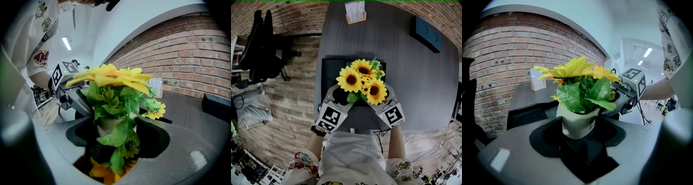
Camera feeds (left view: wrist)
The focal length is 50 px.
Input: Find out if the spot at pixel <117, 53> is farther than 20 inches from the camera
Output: Yes
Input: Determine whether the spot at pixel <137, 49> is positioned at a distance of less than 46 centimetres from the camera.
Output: No
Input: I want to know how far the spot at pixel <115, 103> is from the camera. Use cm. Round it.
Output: Measured from the camera, the spot at pixel <115, 103> is 7 centimetres away.
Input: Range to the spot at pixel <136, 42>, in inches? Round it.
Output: The spot at pixel <136, 42> lies at roughly 22 inches from the camera.
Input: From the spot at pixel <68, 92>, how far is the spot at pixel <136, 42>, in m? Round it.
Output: The segment joining the spot at pixel <68, 92> and the spot at pixel <136, 42> has a length of 0.87 metres.
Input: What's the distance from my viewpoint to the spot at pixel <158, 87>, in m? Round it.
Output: The camera is separated from the spot at pixel <158, 87> by 0.31 metres.
